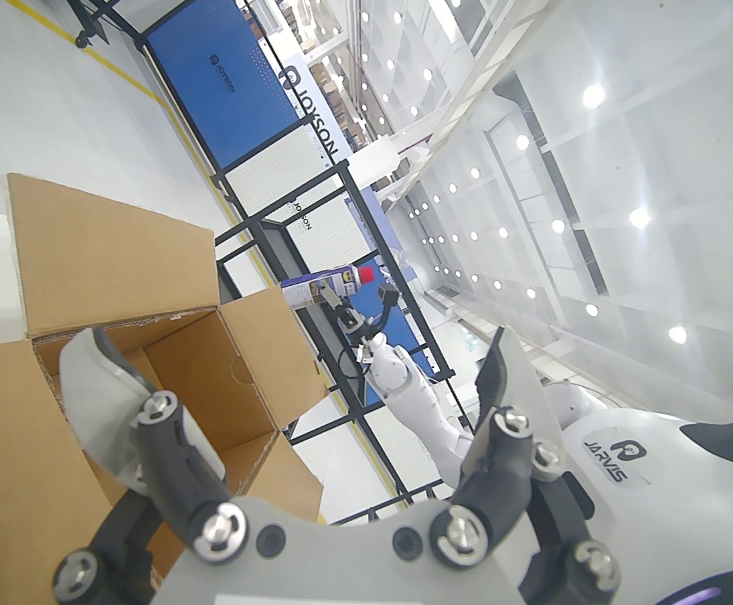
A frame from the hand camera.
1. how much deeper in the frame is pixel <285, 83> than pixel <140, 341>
Around 2.52 m.
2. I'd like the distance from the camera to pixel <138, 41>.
Around 2.72 m.
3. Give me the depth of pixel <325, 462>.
Around 2.48 m.
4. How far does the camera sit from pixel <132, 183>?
Around 1.78 m.
